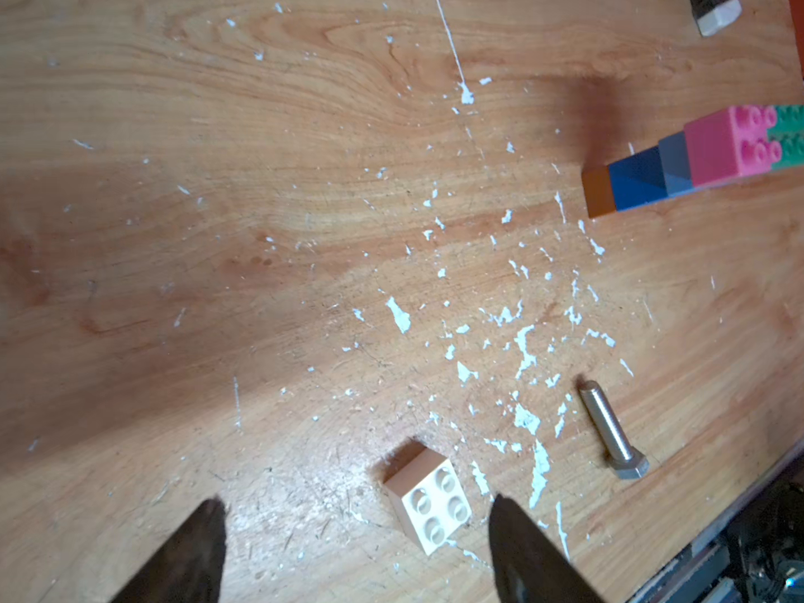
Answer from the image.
What is the projected distance from the fingertips to the white brick seen at x=428, y=503 along the approach direction? In inches, please. Just the number. -> 2.4
What's the left-right separation from the fingertips to the white brick seen at x=428, y=503? In inches, please. Just the number. Positive means left. -> -1.5
